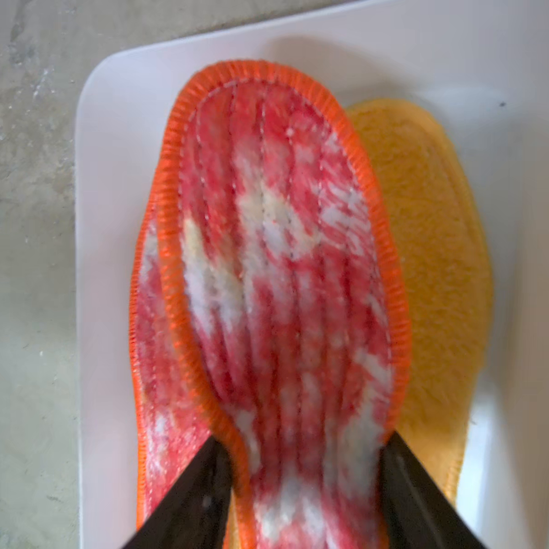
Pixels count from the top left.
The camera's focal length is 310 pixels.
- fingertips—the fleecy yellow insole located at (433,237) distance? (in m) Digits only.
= 0.082
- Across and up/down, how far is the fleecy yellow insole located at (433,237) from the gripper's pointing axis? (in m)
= 0.048 right, then 0.048 up
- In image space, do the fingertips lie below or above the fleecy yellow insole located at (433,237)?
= below
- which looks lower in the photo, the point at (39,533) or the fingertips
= the point at (39,533)
